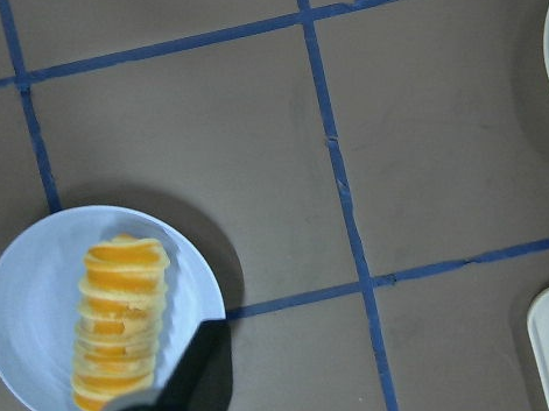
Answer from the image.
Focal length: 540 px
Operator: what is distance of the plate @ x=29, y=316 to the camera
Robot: 0.459 meters, roughly.
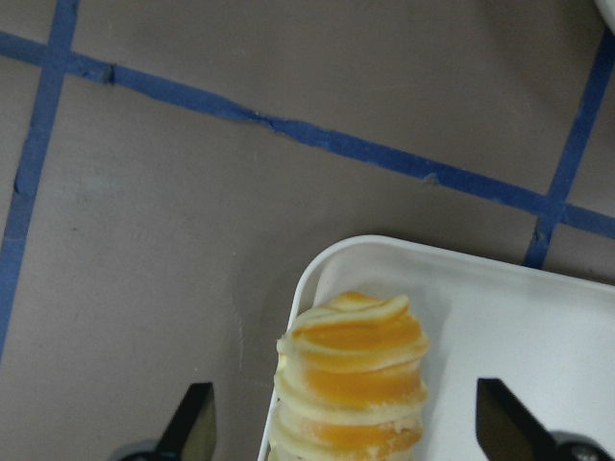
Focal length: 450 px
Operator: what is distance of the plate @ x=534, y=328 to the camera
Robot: 0.216 meters, roughly.
